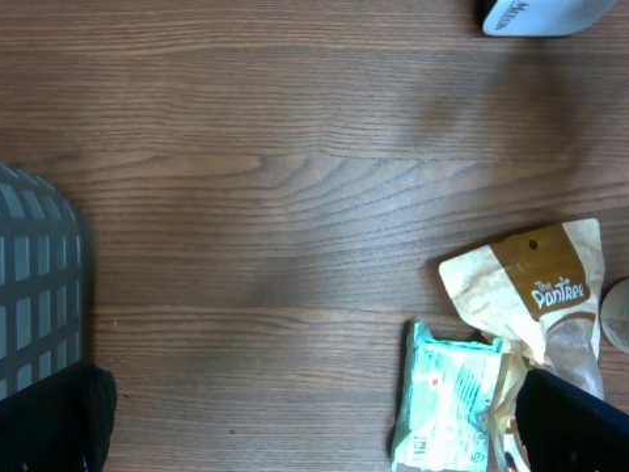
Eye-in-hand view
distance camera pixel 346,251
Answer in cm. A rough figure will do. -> 35 centimetres
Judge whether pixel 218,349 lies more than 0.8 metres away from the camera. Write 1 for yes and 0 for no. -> 0
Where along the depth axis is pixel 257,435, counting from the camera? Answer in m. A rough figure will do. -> 0.35 metres
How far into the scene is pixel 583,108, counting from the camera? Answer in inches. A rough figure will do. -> 14 inches
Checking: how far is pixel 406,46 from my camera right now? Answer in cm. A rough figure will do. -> 35 centimetres
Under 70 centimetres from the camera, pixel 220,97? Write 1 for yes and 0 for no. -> 1
